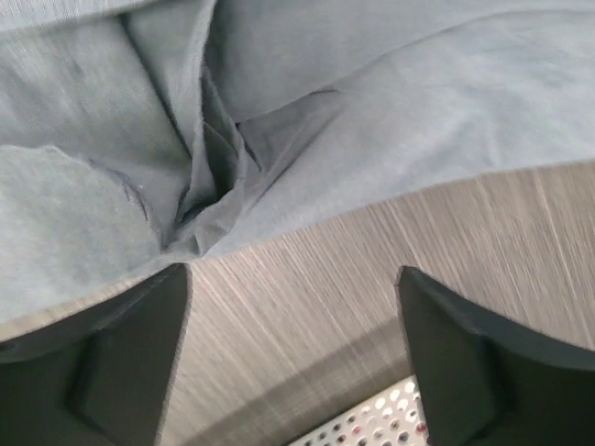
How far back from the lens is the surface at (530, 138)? 0.255m.
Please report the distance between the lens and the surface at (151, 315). 0.111m.
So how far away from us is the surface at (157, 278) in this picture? 0.123m.
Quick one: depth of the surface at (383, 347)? 0.289m.
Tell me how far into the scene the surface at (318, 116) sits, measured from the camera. 0.228m.
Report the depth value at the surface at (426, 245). 0.268m.
